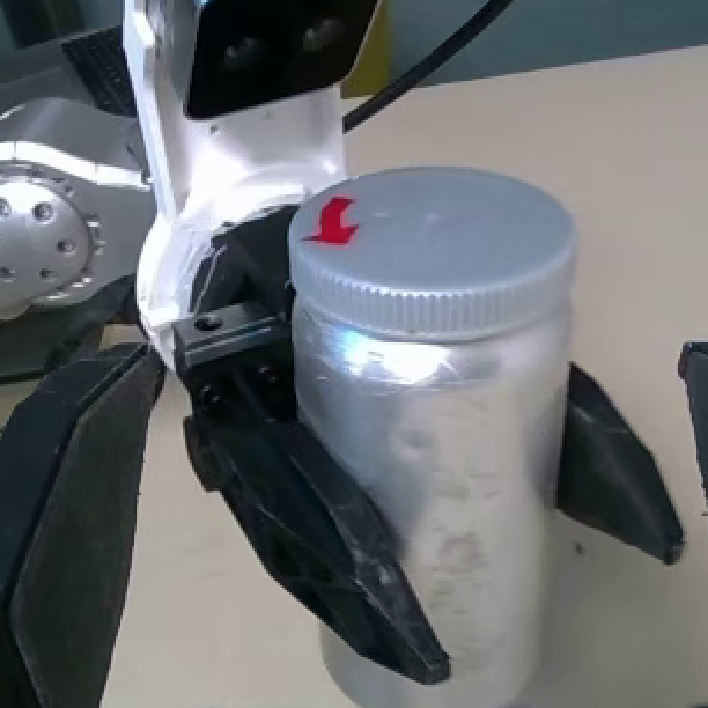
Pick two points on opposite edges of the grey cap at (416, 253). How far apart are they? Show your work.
Physical size ≈ 4.7 cm
Edge pixels: (290, 253), (574, 253)
Size in the image = 574 - 290 = 284 px
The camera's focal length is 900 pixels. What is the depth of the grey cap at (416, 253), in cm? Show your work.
Distance from the camera = focal length · physical size / size in the image = 900 · 4.7 / 284 = 14.9 cm
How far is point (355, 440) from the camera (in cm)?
15.7
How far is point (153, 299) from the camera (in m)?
0.210
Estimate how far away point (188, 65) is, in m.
0.173
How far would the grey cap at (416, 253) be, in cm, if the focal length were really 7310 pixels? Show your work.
Distance from the camera = focal length · physical size / size in the image = 7310 · 4.7 / 284 = 121.0 cm
